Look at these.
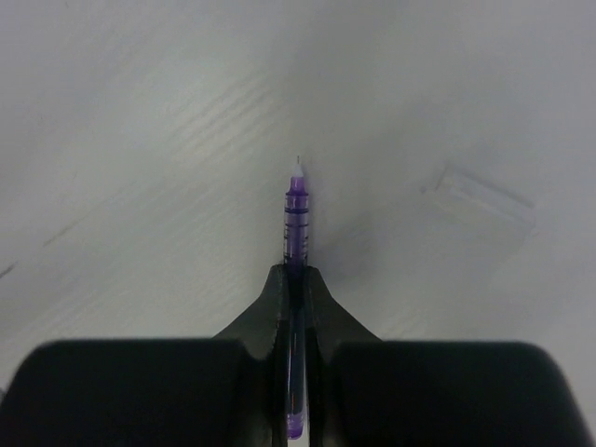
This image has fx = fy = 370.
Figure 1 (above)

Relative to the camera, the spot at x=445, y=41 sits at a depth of 5.1 inches.
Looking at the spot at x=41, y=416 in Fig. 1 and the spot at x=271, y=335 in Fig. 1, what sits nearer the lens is the spot at x=41, y=416 in Fig. 1.
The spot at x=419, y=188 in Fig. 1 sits 5.6 inches from the camera.
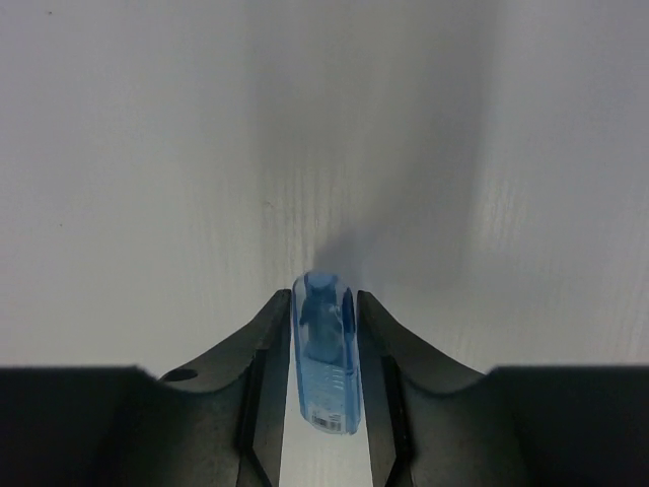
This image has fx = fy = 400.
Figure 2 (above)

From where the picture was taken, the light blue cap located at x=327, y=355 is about 5.8 inches away.
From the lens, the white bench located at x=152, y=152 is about 6.7 inches away.
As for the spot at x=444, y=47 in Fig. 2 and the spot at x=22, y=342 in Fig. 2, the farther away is the spot at x=22, y=342 in Fig. 2.
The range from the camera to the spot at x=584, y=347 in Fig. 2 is 5.8 inches.
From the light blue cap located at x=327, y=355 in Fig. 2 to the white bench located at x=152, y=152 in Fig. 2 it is 4.4 inches.
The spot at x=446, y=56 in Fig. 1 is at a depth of 5.2 inches.
